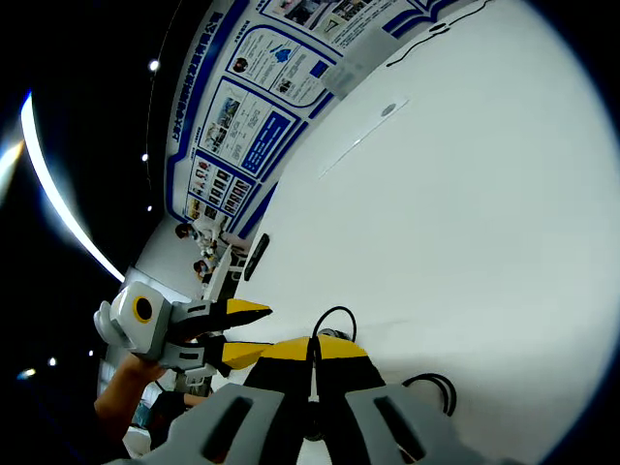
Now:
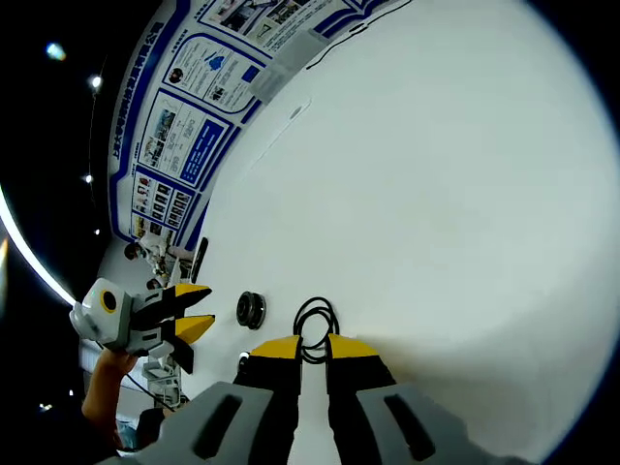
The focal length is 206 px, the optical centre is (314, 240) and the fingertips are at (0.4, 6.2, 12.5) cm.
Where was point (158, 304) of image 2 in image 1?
[204, 318]
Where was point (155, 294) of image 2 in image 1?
[201, 306]
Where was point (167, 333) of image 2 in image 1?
[211, 356]
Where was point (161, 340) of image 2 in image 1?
[202, 363]
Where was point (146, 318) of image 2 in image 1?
[187, 330]
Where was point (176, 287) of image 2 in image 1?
[229, 301]
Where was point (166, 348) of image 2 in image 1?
[207, 371]
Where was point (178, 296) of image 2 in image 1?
[230, 314]
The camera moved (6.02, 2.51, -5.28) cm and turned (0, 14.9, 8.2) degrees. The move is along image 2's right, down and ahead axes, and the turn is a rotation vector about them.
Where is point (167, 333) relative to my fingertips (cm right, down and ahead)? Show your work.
In image 1: (211, 356)
Lens distortion: too large to triangulate
Depth by eye ≈ 16.6 cm
Right of the camera ≈ -16.2 cm
Down from the camera ≈ 10.3 cm
From the fingertips = (right, down, depth) − fingertips = (-16.2, 10.3, 16.6) − (0.4, 6.2, 12.5) = (-16.6, 4.1, 4.1) cm
Is that point where the fingertips would close? no
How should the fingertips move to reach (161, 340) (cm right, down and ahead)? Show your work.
In image 1: (202, 363)
Lens distortion: too large to triangulate
Depth by eye ≈ 15.8 cm
Right of the camera ≈ -16.7 cm
Down from the camera ≈ 11.0 cm
From the fingertips = (right, down, depth) − fingertips = (-16.7, 11.0, 15.8) − (0.4, 6.2, 12.5) = (-17.1, 4.8, 3.3) cm
Is that point where the fingertips would close? no
